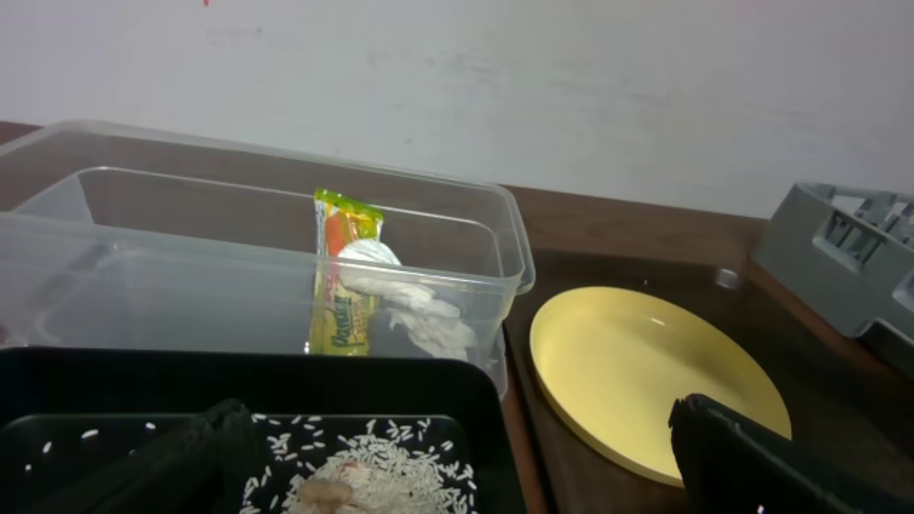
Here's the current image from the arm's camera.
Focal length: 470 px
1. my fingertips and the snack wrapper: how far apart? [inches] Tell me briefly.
Close to 10.5 in.
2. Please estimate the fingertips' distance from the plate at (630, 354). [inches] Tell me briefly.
Distance is 12.1 in.
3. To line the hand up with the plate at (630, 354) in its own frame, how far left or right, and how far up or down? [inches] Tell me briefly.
Go 5.3 in right and 6.3 in down.
